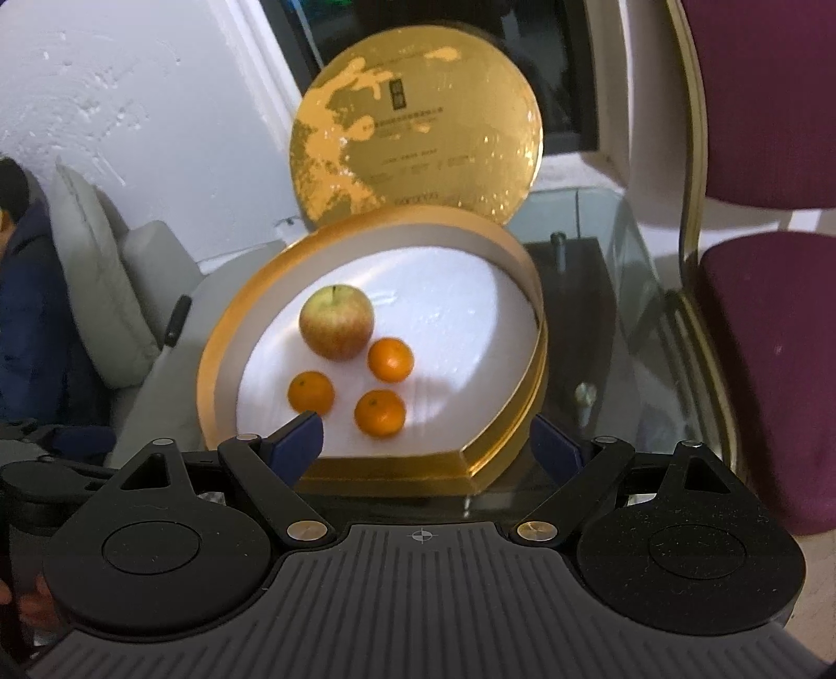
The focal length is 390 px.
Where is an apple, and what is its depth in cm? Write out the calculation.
Location: (338, 317)
Edges: (320, 355), (354, 287)
Apparent size = √((354 - 320)² + (355 - 287)²) = 76 px
Physical size ≈ 7.7 cm
Distance = focal length × physical size / apparent size = 390 × 7.7 / 76 = 39.5 cm
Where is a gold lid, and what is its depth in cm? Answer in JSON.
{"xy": [419, 114], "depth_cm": 47.0}
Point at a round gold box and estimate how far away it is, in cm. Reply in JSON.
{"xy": [465, 470], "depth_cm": 26.7}
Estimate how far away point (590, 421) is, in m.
0.331
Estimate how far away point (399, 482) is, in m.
0.287
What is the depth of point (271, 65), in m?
0.487
